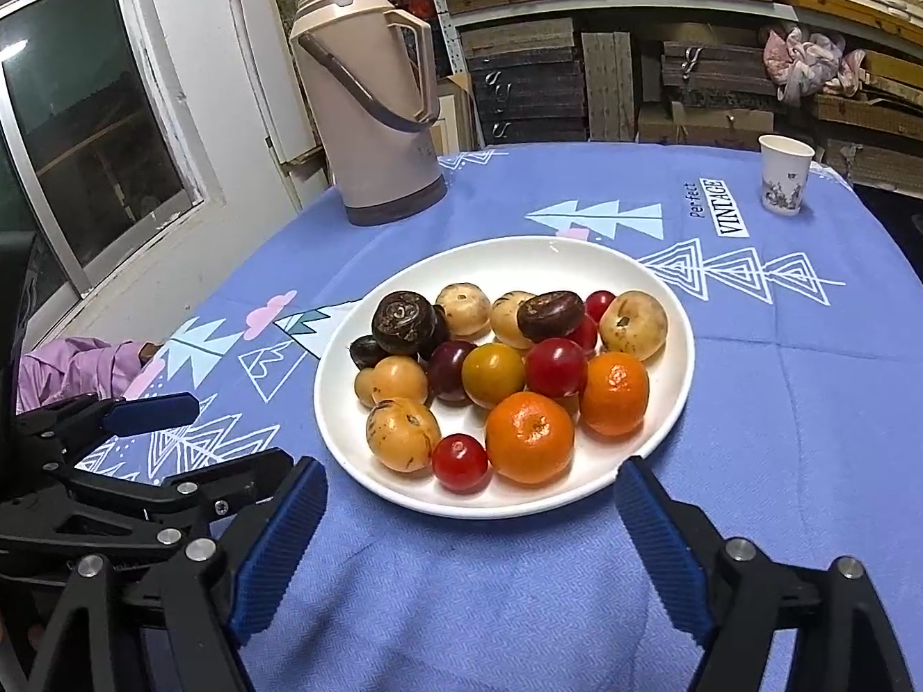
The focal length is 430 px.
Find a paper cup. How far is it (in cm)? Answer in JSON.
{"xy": [787, 158], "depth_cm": 34.0}
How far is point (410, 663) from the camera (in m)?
0.168
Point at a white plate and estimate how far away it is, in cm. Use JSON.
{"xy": [536, 264], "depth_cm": 36.3}
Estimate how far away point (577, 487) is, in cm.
19.1
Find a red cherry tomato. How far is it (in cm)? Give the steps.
Location: (459, 462)
Edge pixels: (459, 434), (459, 492)
Apparent span = 492 − 434 = 58 px
Real span ≈ 3.1 cm
Distance = focal length × real span / apparent span = 430 × 3.1 / 58 = 23.0 cm
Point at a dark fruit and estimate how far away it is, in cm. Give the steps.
Location: (551, 315)
Edge pixels: (517, 323), (584, 308)
Apparent span = √((584 − 517)² + (323 − 308)²) = 69 px
Real span ≈ 4.1 cm
Distance = focal length × real span / apparent span = 430 × 4.1 / 69 = 25.6 cm
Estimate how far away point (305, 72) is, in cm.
45.0
